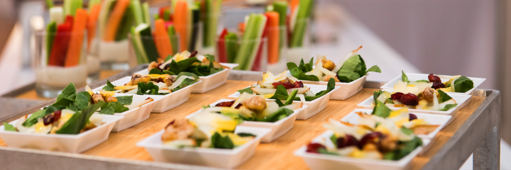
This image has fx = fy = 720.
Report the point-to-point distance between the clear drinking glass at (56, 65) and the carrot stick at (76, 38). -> 42 mm
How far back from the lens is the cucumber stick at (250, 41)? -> 910 mm
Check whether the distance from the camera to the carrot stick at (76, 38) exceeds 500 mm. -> yep
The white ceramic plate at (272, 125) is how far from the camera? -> 595 mm
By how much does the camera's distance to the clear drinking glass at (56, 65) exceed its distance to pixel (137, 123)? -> 244 mm
